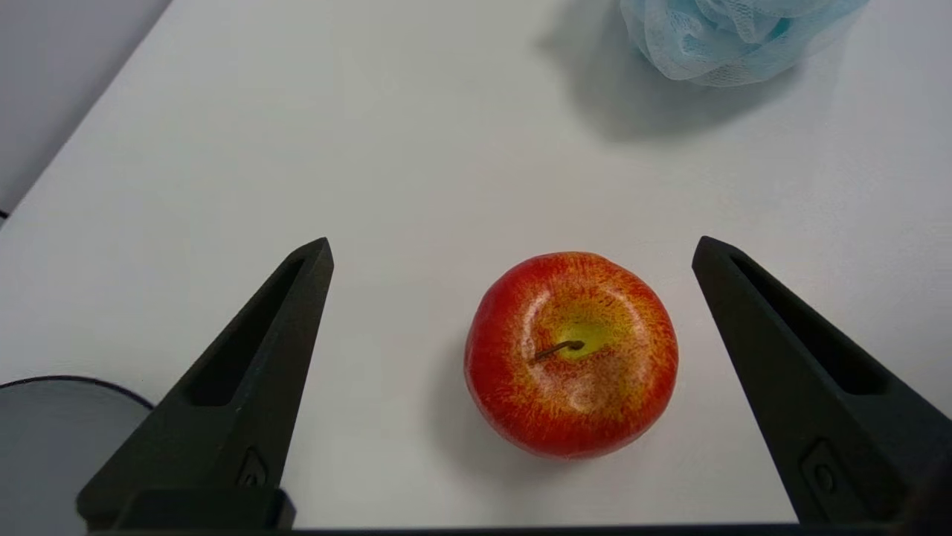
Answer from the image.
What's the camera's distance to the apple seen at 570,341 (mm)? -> 163 millimeters.
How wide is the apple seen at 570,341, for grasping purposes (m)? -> 0.074 meters.
